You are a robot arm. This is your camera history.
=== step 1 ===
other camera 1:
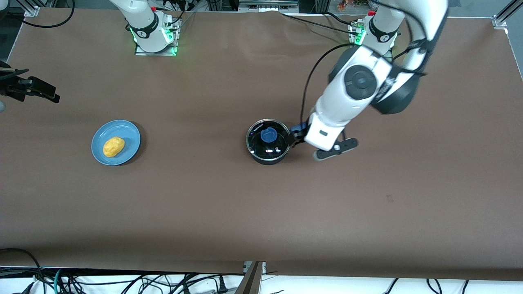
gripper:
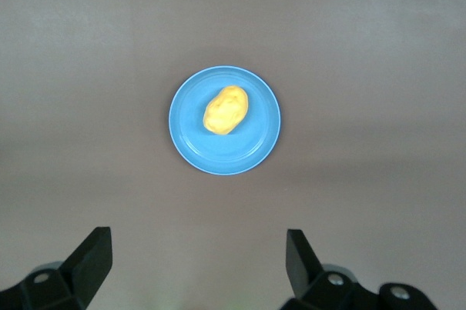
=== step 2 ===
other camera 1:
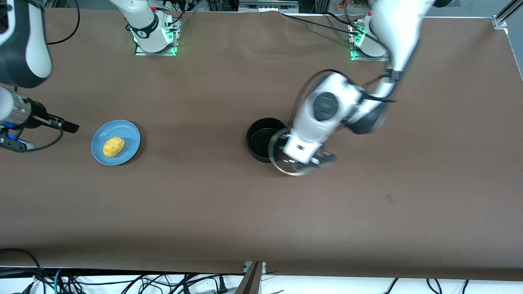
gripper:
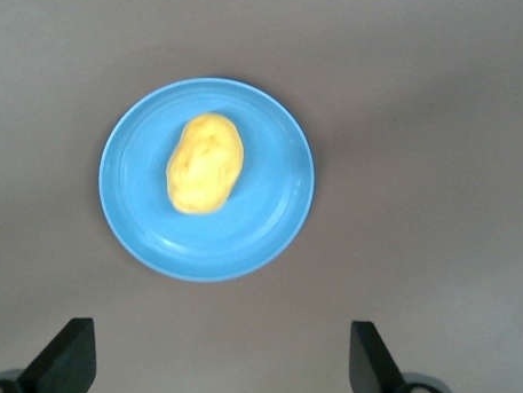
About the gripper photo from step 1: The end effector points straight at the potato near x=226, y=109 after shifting 23 millimetres to the right and 49 millimetres up.
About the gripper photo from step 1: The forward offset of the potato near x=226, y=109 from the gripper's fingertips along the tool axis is 347 millimetres.
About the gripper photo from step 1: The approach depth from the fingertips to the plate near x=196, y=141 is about 398 millimetres.
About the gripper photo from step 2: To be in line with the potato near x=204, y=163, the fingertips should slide 31 millimetres to the left.
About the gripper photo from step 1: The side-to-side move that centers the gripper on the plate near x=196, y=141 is 32 millimetres to the left.
